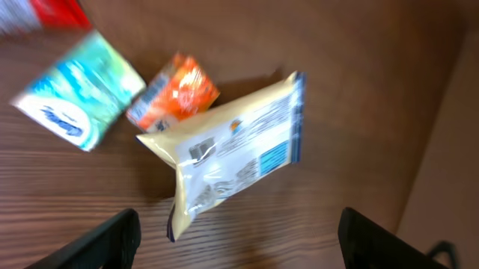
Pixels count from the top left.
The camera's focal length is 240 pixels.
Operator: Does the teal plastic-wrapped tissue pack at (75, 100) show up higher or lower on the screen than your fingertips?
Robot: Higher.
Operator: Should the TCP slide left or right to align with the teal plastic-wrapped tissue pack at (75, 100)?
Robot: Left.
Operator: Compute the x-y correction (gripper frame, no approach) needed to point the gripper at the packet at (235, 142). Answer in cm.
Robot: 0.4 cm to the left, 4.4 cm down.
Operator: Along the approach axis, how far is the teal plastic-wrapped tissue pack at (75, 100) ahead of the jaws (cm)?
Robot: 9.4 cm.
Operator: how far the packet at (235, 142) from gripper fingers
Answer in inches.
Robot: 6.2 in.
